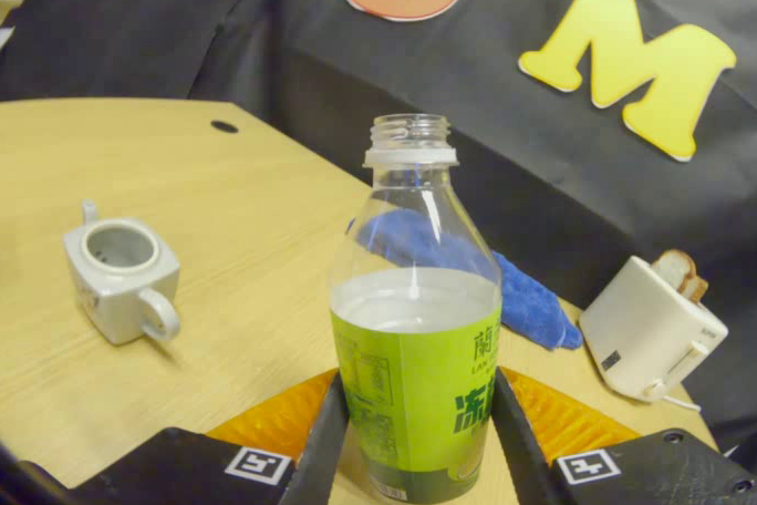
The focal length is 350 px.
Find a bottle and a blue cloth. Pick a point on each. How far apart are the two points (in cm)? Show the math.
Bottle: pixel (415, 277), depth ≈ 10.7 cm
Blue cloth: pixel (401, 236), depth ≈ 11.3 cm
Gap in the image plane ≈ 1.5 cm
Depth gap = 11.3 - 10.7 = 0.6 cm
Total distance = √(gap in the image plane² + depth gap²) = √(1.5² + 0.6²) = 1.6 cm
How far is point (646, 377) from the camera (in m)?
0.34
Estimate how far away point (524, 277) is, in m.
0.54
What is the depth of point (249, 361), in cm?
18.5
